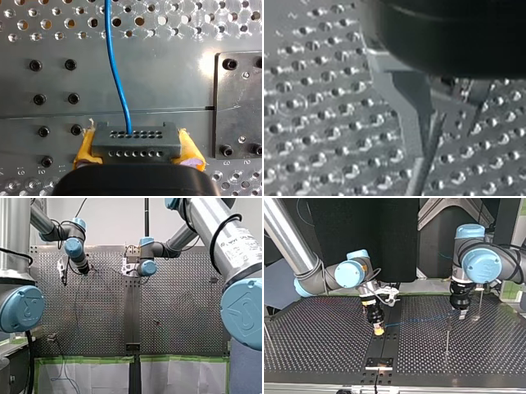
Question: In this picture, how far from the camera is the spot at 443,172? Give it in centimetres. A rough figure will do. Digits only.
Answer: 32

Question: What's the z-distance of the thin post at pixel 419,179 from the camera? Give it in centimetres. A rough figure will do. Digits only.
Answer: 25

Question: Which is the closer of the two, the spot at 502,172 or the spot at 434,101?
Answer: spot at 434,101

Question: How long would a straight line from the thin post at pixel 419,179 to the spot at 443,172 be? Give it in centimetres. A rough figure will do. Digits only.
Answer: 7

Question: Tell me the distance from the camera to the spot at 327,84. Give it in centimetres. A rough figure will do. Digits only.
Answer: 35

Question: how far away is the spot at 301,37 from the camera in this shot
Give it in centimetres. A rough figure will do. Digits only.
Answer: 37

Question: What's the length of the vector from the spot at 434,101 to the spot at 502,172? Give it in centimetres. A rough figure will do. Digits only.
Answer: 14

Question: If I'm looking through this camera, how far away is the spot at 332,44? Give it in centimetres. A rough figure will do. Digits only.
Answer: 37

